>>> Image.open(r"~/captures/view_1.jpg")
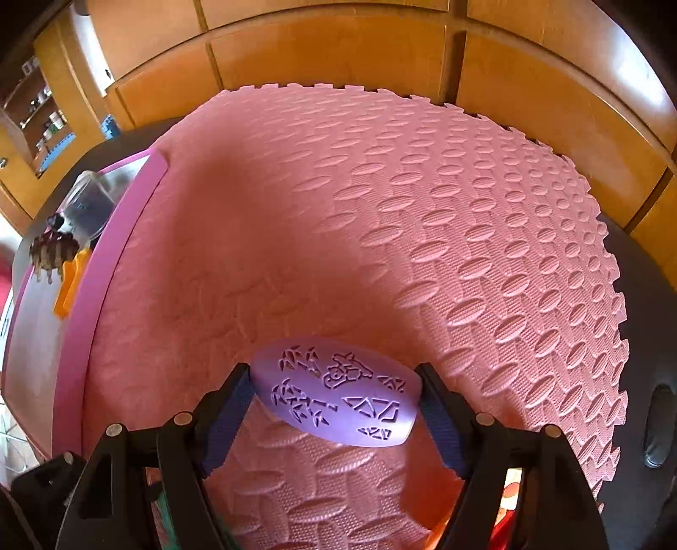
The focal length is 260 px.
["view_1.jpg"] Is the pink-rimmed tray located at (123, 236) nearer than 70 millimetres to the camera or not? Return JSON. {"estimate": false}
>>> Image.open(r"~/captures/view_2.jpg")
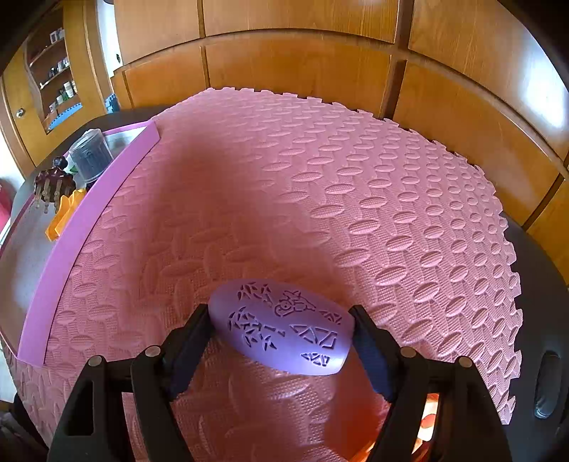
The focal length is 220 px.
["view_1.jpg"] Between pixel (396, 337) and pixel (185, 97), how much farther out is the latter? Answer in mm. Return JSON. {"estimate_mm": 225}
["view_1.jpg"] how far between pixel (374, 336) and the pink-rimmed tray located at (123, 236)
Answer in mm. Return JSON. {"estimate_mm": 215}
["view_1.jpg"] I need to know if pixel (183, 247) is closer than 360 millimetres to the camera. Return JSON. {"estimate": true}
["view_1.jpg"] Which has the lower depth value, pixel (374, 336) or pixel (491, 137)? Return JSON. {"estimate": "pixel (374, 336)"}
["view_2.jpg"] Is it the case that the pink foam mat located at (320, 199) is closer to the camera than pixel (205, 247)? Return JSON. {"estimate": false}
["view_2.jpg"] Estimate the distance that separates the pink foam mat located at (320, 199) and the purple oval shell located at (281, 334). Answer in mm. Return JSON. {"estimate_mm": 117}
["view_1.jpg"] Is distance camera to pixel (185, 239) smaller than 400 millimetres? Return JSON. {"estimate": true}
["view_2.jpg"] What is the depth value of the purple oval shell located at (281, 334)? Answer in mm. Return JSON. {"estimate_mm": 90}
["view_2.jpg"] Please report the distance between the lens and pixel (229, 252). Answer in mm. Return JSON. {"estimate_mm": 144}
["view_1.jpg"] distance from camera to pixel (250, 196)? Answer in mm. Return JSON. {"estimate_mm": 181}
